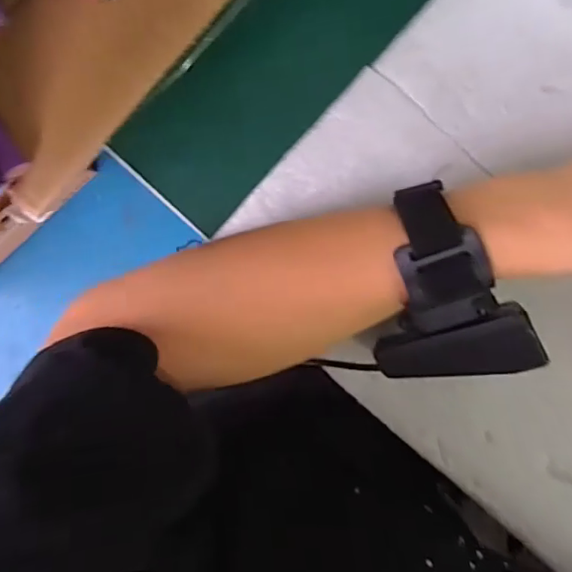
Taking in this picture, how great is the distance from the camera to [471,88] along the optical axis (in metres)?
0.283

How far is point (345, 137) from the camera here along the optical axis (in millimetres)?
284

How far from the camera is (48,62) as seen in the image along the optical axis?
0.268 metres

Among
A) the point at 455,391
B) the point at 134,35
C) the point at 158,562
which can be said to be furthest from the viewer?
the point at 455,391

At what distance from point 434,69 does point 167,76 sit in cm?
15.2

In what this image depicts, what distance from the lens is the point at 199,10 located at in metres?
0.273

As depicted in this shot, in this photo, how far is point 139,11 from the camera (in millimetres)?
266

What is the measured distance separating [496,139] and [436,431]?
0.159 m

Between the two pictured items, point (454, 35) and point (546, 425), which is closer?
point (454, 35)

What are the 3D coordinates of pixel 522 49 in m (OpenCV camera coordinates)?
(0.125, -0.130, 0.281)

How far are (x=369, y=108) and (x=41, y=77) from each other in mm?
196

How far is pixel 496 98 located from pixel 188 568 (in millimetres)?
264

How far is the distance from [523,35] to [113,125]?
235 mm

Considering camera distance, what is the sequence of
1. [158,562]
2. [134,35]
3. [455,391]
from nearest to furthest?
[158,562] → [134,35] → [455,391]

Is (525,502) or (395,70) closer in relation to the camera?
(395,70)

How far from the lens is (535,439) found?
31.2 cm

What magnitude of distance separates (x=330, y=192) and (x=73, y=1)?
19.2cm

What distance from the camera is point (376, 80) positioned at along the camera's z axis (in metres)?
0.281

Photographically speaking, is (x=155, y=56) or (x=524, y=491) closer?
(x=155, y=56)

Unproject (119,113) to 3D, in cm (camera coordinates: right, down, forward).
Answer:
(-10.1, -10.5, 28.2)

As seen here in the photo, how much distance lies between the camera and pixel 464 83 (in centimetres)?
28.2

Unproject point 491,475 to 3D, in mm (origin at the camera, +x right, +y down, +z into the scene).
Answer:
(101, 91, 316)

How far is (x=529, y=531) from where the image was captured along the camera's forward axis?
321mm
